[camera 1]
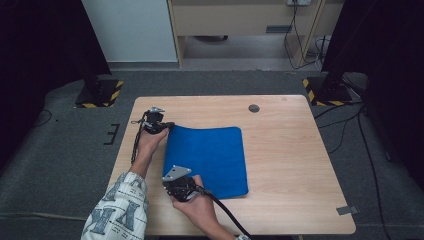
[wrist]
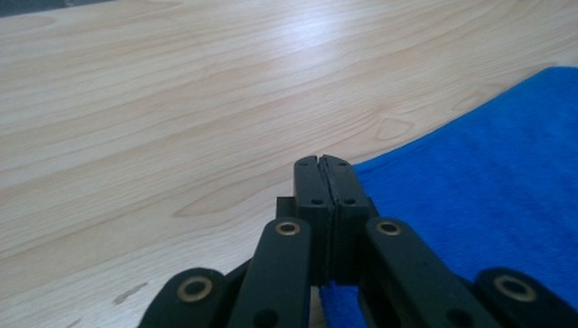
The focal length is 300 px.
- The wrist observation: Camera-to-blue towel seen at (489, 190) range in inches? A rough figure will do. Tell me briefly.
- About 7 inches from the camera.
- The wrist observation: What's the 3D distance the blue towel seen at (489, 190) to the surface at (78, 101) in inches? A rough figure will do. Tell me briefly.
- 10 inches or so.
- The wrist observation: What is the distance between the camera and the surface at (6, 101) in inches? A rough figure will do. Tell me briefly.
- About 7 inches.
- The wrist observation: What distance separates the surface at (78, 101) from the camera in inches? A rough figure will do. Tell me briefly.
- Roughly 7 inches from the viewpoint.
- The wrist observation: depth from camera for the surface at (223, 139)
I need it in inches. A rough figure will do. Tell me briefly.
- Roughly 7 inches.
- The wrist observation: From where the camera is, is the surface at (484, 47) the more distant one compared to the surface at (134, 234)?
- Yes
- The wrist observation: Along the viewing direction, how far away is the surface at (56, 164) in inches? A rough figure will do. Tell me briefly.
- The camera is 6 inches from the surface at (56, 164).
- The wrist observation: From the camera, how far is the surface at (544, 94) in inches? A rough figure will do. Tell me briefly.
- I'd say 9 inches.
